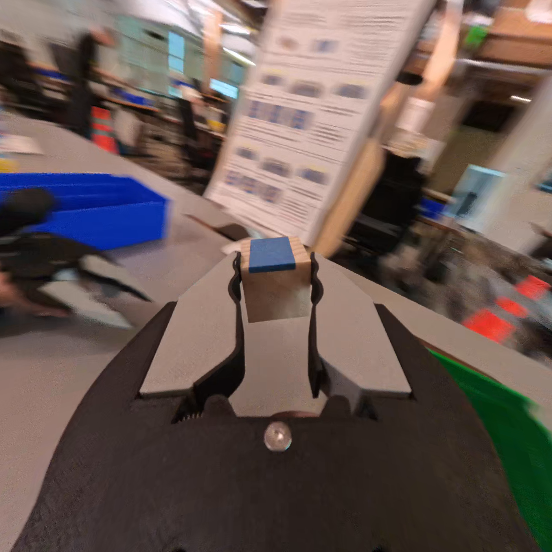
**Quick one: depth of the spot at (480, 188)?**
1.4 m from the camera.

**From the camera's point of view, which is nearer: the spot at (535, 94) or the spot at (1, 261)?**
Looks like the spot at (1, 261).

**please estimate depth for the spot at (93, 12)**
4.9 m or so.

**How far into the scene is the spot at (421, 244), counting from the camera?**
That's 3.7 m.

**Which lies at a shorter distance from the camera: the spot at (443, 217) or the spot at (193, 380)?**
The spot at (193, 380) is the nearer one.

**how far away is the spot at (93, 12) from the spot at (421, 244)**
Around 8.0 m.

